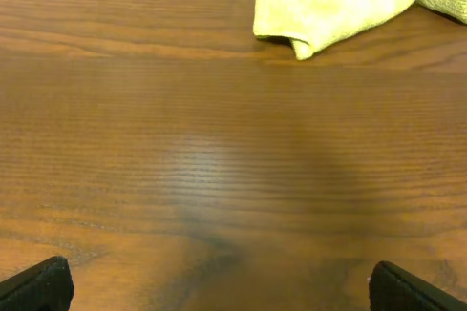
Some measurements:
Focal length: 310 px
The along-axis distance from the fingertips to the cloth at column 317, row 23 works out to 0.244 m.
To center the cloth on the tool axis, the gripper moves 0.090 m to the right and 0.077 m up.
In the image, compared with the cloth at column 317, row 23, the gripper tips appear lower.
